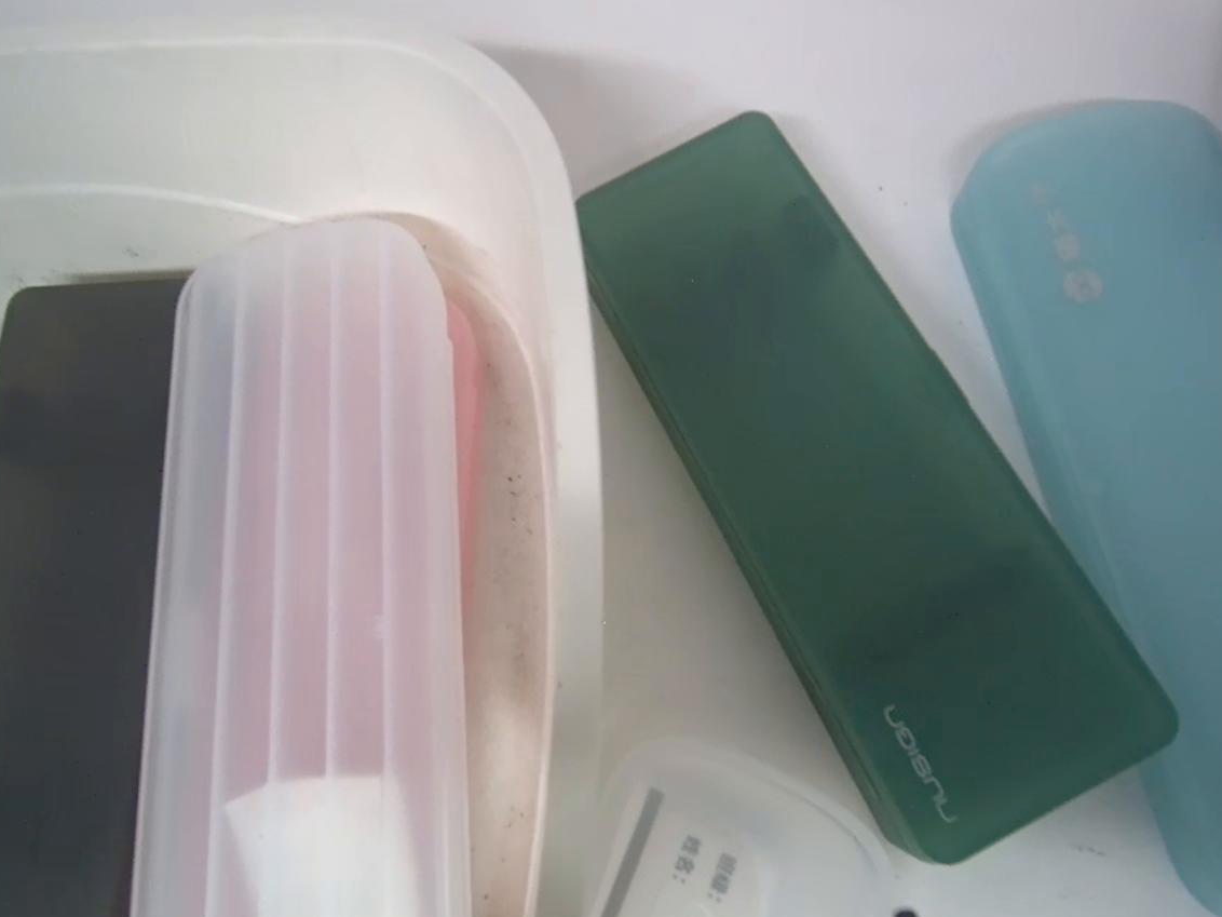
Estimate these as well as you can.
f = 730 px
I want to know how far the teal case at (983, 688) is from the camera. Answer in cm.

17.6 cm

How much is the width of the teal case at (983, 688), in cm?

7.3 cm

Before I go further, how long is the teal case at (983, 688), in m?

0.195 m

